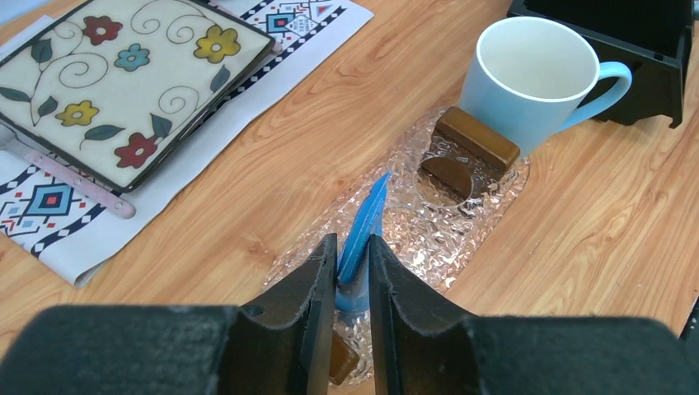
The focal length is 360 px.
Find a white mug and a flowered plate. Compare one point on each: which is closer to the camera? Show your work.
White mug: pixel (537, 70), depth ≈ 28.0 cm
Flowered plate: pixel (114, 82), depth ≈ 34.9 cm
Compare the depths: 28.0 < 34.9
Closer to the camera: white mug
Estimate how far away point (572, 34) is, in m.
0.253
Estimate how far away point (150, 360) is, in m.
0.031
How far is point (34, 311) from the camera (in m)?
0.268
